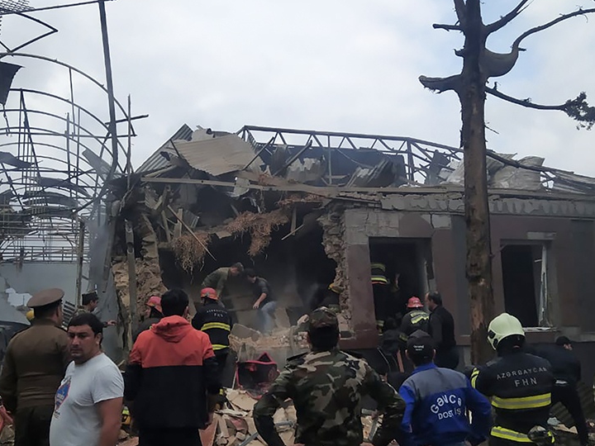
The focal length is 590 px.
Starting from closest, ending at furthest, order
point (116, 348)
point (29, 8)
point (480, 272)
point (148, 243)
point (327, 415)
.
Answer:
point (327, 415) < point (480, 272) < point (29, 8) < point (148, 243) < point (116, 348)

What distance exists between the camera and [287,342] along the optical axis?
986 cm

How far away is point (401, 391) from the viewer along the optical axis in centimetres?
401

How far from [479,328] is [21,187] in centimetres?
1031

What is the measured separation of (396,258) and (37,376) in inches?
352

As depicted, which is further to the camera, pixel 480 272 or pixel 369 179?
pixel 369 179

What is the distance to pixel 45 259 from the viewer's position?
95.6 feet

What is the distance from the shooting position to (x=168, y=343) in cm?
418

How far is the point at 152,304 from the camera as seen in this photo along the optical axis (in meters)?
7.00

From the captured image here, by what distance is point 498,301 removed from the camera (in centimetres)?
1106

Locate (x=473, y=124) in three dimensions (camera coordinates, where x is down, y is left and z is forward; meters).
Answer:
(-1.10, -1.96, 6.72)

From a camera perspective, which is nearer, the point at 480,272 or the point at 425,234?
the point at 480,272

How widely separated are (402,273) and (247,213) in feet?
11.0

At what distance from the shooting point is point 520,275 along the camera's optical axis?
1477 cm

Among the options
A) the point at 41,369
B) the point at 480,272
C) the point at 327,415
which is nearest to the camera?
the point at 327,415

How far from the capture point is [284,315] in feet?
39.7

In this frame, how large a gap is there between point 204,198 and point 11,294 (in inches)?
894

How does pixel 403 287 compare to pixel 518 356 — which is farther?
pixel 403 287

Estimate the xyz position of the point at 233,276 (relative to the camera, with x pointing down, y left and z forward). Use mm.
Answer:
(944, 1135, 10474)

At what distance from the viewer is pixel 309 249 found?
12.9m

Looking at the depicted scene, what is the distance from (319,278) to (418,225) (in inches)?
119

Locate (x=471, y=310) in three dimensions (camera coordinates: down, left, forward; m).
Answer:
(0.96, -1.89, 6.56)

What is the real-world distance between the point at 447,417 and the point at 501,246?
8228 mm
